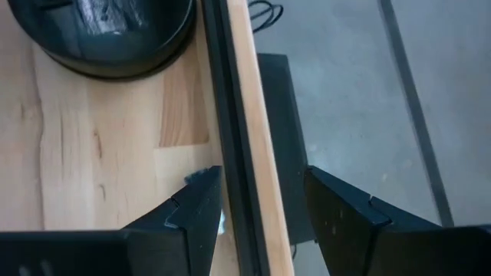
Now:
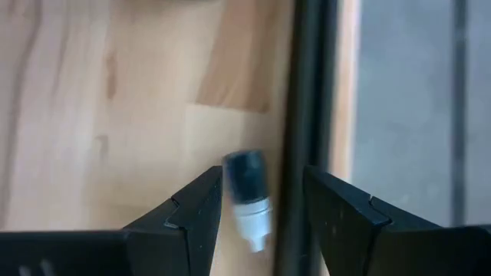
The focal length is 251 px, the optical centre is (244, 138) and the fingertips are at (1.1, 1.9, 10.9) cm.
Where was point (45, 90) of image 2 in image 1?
[56, 164]
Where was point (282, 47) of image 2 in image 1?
[210, 96]
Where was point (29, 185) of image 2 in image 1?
[58, 229]
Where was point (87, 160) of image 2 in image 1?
[94, 204]
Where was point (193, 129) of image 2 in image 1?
[161, 165]
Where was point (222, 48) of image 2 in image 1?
[168, 107]
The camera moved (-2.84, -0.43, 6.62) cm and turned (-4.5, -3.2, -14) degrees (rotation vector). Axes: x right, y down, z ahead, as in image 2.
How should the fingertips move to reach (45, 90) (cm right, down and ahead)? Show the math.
Match in image 1: (56, 164)
Lens distortion: small
Corrected for the turn = (56, 164) rotated by (4.5, 3.2, 14) degrees = (78, 101)
Disparity in x = 78 - 45 = 33 px
Pixels from centre = 78 - 244 = -166 px
Depth = (focal length · move right - pixels from centre · move ahead) / disparity = (251 · (-2.84) - (-166) · 6.62) / 33 = (-712.84 - (-1098.92)) / 33 = 386.08 / 33 = 11.7 cm
Right of the camera = (x - centre x) · depth / focal length = (45 - 244) · 11.7 / 251 = -9.3 cm
Down from the camera = (y - centre y) · depth / focal length = (90 - 138) · 11.7 / 251 = -2.2 cm
Offset = (right, down, depth) - fingertips = (-9.3, -2.2, 11.7) - (1.1, 1.9, 10.9) = (-10.4, -4.1, 0.8) cm
If I closed now, would that point be between the fingertips? no
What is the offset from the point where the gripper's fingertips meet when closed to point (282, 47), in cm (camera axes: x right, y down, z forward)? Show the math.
Match in image 1: (210, 96)
Lens distortion: small
Corrected for the turn = (210, 96) rotated by (4.5, 3.2, 14) degrees = (237, 70)
Disparity in x = 237 - 282 = -45 px
Pixels from centre = 237 - 244 = -7 px
Depth = (focal length · move right - pixels from centre · move ahead) / disparity = (251 · (-2.84) - (-7) · 6.62) / (-45) = (-712.84 - (-46.34)) / (-45) = -666.5 / (-45) = 14.8 cm
Right of the camera = (x - centre x) · depth / focal length = (282 - 244) · 14.8 / 251 = 2.2 cm
Down from the camera = (y - centre y) · depth / focal length = (47 - 138) · 14.8 / 251 = -5.4 cm
Offset = (right, down, depth) - fingertips = (2.2, -5.4, 14.8) - (1.1, 1.9, 10.9) = (1.1, -7.3, 3.9) cm
If I closed now, would that point be between the fingertips? no
